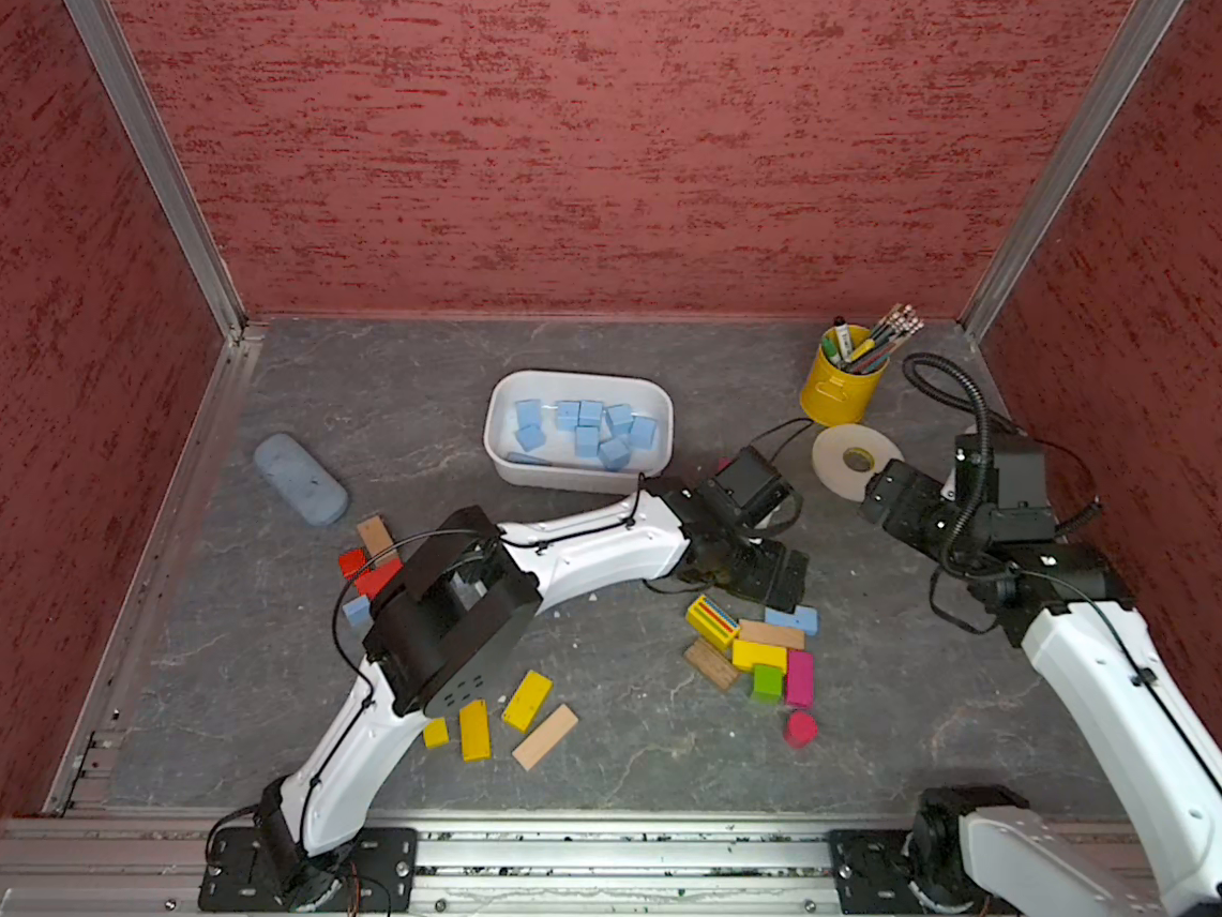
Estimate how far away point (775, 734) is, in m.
0.845
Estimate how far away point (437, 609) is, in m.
0.558
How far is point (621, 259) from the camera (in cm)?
115.9
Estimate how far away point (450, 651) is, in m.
0.529
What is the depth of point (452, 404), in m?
1.134
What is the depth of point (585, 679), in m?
0.878
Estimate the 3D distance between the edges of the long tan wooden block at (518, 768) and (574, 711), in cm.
8.2
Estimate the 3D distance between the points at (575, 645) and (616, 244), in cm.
56.6
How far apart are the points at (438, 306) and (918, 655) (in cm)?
83.5
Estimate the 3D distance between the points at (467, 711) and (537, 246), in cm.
64.0
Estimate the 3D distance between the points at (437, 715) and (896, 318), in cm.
75.4
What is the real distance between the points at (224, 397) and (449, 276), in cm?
38.6
